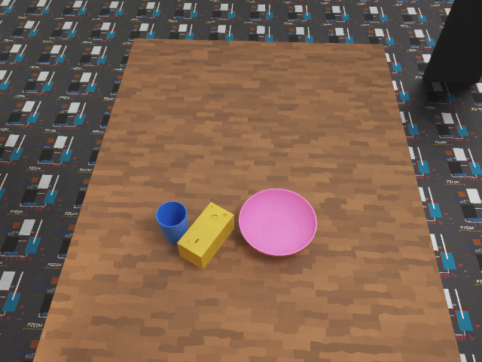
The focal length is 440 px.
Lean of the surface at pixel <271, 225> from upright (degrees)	90
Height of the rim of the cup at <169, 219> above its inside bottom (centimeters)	10.4
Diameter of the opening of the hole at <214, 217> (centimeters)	1.9
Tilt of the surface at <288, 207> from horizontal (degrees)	40
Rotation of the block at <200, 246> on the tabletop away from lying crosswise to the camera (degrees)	57
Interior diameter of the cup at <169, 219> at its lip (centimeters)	6.9
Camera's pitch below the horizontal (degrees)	53
